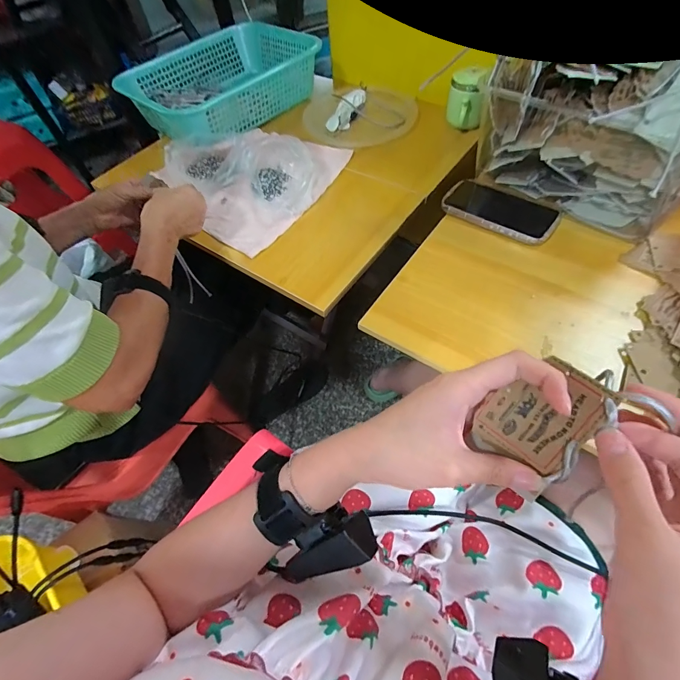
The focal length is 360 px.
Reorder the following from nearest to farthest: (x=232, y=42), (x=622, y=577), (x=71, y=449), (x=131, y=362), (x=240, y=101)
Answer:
(x=622, y=577)
(x=131, y=362)
(x=71, y=449)
(x=240, y=101)
(x=232, y=42)

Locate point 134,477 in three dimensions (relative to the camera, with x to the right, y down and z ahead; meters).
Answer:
(-0.345, 0.231, 0.607)

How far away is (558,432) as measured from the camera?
0.702 feet

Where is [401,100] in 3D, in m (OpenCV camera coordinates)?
(0.140, -0.545, 0.822)

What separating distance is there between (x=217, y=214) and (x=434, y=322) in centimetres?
44.0

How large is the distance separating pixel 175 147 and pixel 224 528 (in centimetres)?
70.2

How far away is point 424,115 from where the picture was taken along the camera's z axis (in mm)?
779

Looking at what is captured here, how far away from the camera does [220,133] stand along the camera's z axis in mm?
728

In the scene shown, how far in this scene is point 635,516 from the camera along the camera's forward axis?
171 millimetres

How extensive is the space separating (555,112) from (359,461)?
20.78 inches

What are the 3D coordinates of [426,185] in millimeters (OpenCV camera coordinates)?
(157, -280, 652)

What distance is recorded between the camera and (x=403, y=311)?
0.475 metres

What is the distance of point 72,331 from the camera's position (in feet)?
1.056

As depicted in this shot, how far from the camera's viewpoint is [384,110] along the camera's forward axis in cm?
80.6

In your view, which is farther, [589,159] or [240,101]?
[240,101]

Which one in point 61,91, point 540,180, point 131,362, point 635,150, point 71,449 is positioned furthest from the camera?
point 61,91

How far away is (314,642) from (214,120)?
81.2cm

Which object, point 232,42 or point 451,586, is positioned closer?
point 451,586

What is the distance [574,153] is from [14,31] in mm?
1980

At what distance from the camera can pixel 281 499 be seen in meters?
0.252

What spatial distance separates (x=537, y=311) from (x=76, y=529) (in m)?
0.751

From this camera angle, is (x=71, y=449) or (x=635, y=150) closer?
(x=635, y=150)

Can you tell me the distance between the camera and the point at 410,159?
2.308 ft
